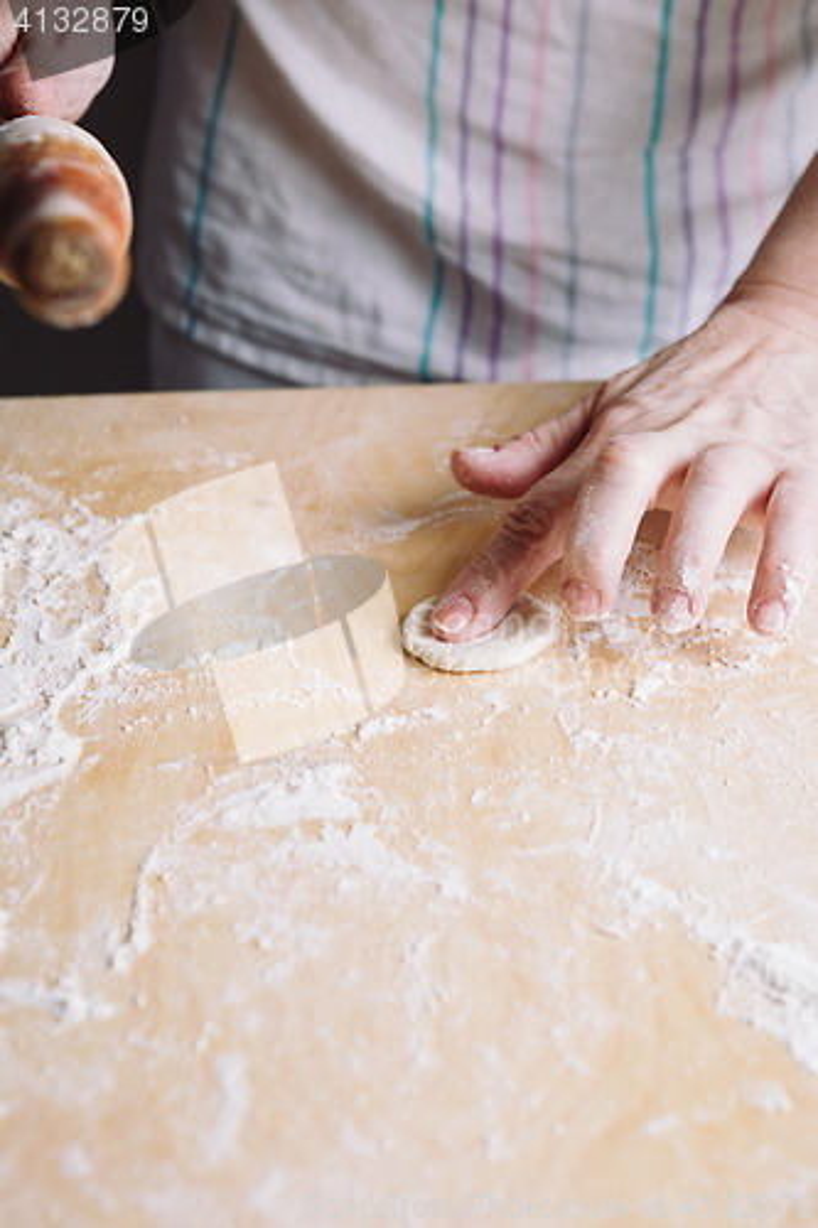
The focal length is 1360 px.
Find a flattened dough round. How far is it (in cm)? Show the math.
Pixel: (485, 649)
Edges: (404, 647), (553, 632)
Apparent span = √((553 - 404)² + (647 - 632)²) = 150 px
Physical span ≈ 5.8 cm
Depth = focal length × physical span / apparent span = 1360 × 5.8 / 150 = 52.6 cm
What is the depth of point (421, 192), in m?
0.75
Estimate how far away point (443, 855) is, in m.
0.45
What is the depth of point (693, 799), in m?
0.46
